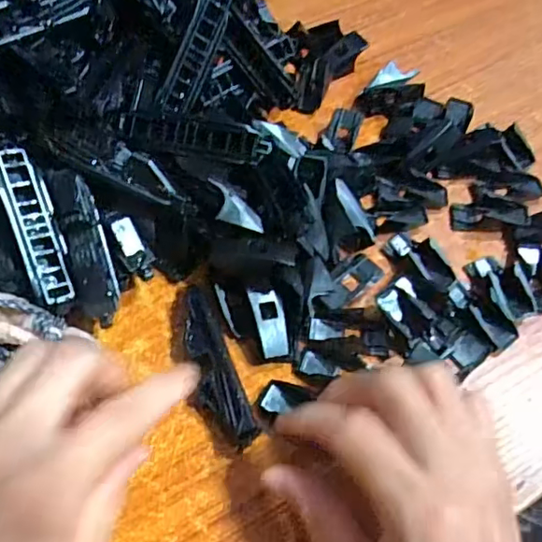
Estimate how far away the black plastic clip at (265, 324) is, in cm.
28.0
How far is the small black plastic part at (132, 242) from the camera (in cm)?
28.7
